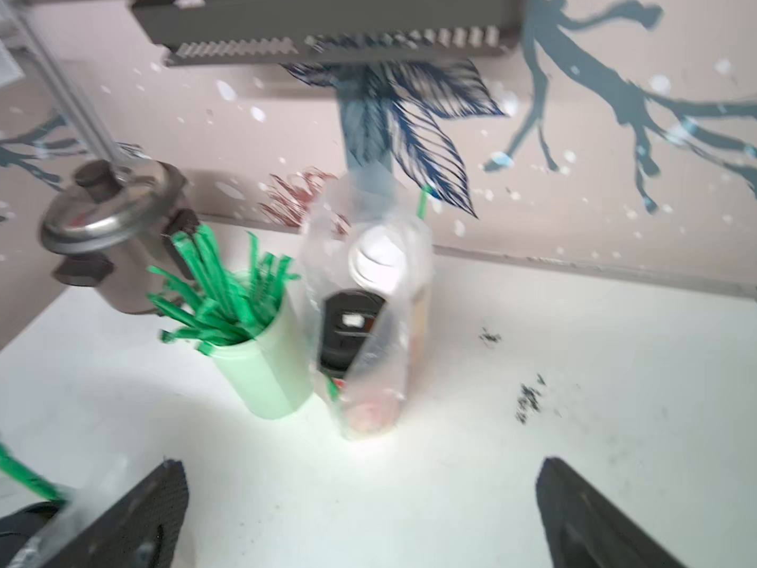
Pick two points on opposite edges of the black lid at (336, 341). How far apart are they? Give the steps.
Physical span: about 8.1 cm
Edges: (323, 372), (360, 290)
Span in pixels = sqrt((360 - 323)^2 + (372 - 290)^2) = 90 px
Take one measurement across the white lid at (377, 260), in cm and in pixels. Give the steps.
Physical span: about 5.8 cm
Edges: (362, 286), (391, 238)
Span in pixels = sqrt((391 - 362)^2 + (286 - 238)^2) = 56 px
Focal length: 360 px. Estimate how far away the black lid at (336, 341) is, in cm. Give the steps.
Depth = focal length * physical span / span in pixels = 360 * 8.1 / 90 = 32.4 cm
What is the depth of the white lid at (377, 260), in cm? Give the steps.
Depth = focal length * physical span / span in pixels = 360 * 5.8 / 56 = 37.3 cm
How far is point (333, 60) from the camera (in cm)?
35.5
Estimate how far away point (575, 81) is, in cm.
43.3
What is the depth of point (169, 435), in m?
0.468
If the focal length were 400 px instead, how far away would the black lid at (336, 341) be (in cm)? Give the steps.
Depth = focal length * physical span / span in pixels = 400 * 8.1 / 90 = 36.0 cm
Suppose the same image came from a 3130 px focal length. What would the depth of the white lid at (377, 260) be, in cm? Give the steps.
Depth = focal length * physical span / span in pixels = 3130 * 5.8 / 56 = 324.2 cm
